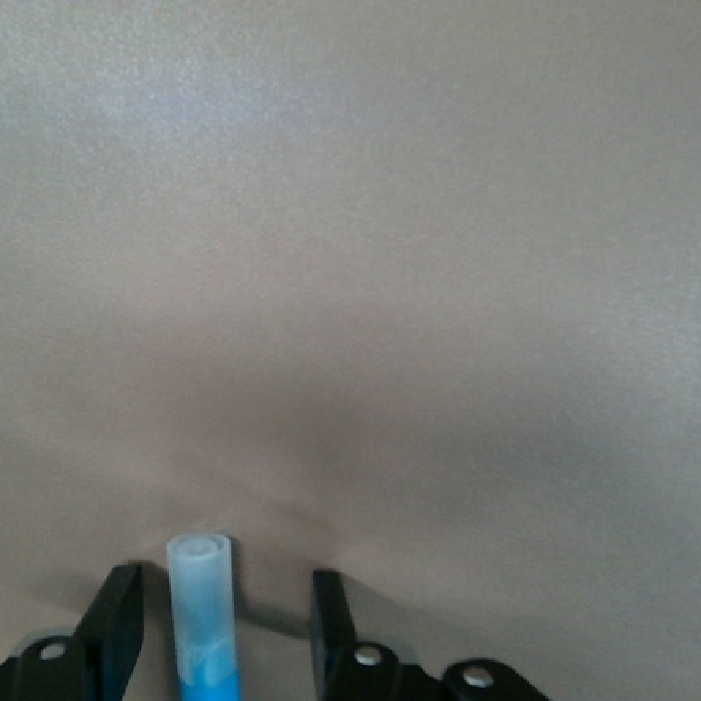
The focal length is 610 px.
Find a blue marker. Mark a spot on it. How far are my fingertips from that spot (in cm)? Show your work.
Where the fingertips would meet: at (228, 603), depth ≈ 16.4 cm
Blue marker: at (204, 663), depth ≈ 15.0 cm
Ahead = object depth - fingertip depth = 15.0 - 16.4 = -1.4 cm
Right of the fingertips ≈ -0.5 cm
Down from the fingertips ≈ 1.0 cm
Distance = √(ahead² + right² + down²) = √((-1.4)² + (-0.5)² + 1.0²) = 1.8 cm
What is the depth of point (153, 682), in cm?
16.4
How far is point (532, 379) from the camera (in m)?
0.139
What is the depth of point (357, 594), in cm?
15.3
